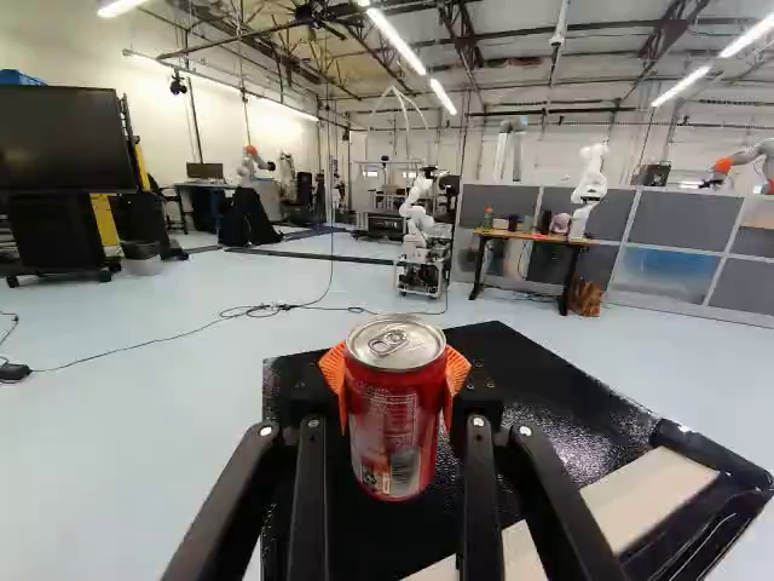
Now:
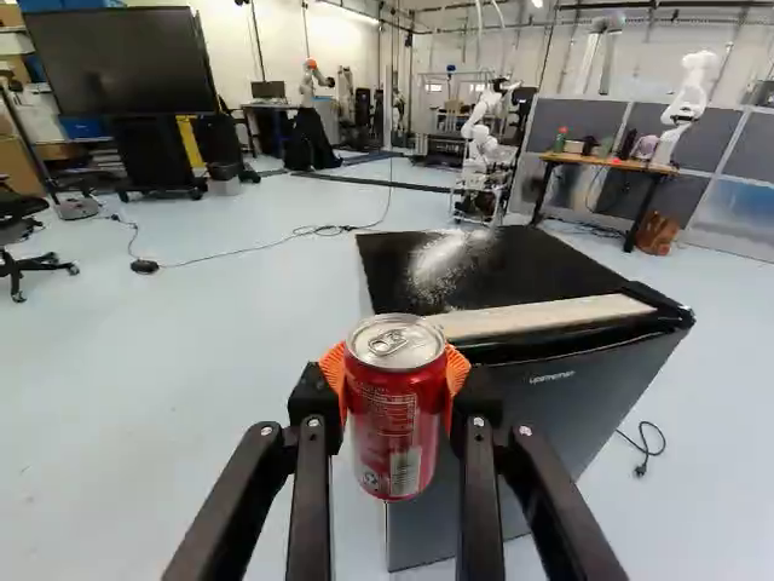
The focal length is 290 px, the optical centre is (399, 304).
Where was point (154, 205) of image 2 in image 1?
[49, 289]
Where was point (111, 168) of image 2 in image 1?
[6, 249]
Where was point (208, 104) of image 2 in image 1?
[130, 182]
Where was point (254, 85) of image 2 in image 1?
[190, 166]
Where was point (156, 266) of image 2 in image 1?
[28, 372]
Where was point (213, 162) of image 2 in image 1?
[130, 241]
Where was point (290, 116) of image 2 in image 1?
[228, 195]
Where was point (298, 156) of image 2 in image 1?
[234, 232]
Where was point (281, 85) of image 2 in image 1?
[219, 167]
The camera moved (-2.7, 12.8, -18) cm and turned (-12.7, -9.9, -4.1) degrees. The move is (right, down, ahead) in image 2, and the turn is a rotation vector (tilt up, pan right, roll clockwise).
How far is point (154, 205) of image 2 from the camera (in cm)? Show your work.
Match in image 1: (49, 289)
Lens distortion: too large to triangulate
Estimated depth ≈ 336.6 cm
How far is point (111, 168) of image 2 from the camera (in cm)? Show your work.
Match in image 1: (6, 249)
Lens distortion: too large to triangulate
Estimated depth ≈ 383.2 cm
